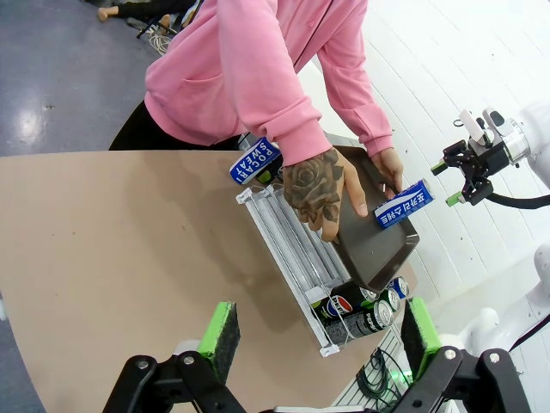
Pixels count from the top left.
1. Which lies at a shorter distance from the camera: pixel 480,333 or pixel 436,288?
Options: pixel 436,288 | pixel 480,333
pixel 480,333
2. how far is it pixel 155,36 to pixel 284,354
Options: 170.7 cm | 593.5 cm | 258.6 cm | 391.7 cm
258.6 cm
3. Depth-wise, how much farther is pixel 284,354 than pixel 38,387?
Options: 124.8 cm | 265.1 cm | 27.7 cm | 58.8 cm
27.7 cm
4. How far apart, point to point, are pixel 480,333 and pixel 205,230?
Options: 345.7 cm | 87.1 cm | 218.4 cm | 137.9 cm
87.1 cm
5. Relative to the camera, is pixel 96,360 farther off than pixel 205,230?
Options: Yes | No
No
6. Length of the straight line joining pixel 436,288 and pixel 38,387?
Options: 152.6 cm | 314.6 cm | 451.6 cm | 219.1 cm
219.1 cm
